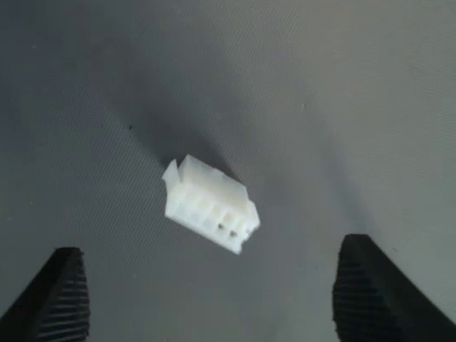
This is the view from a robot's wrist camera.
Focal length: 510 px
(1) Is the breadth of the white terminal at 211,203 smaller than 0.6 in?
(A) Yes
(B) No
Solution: (B) No
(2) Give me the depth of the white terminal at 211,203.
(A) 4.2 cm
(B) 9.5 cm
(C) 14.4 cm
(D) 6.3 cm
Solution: (C) 14.4 cm
